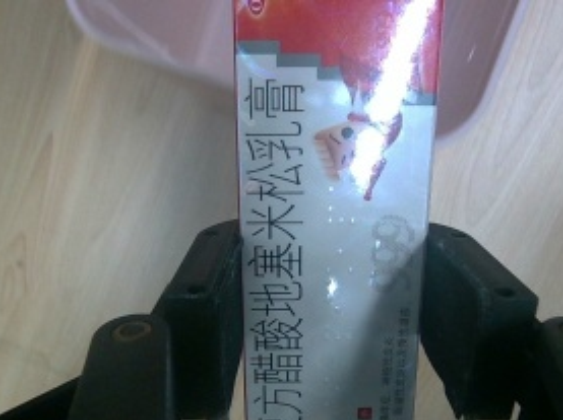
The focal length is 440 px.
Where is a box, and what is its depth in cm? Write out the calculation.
Position in the image: (336, 55)
Edges: (244, 243), (423, 243)
Size in pixels = 423 - 244 = 179 px
True size ≈ 3.8 cm
Distance from the camera = focal length × true size / size in pixels = 440 × 3.8 / 179 = 9.3 cm
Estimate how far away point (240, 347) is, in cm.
9.4
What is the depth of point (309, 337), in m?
0.10
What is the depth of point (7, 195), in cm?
30.2
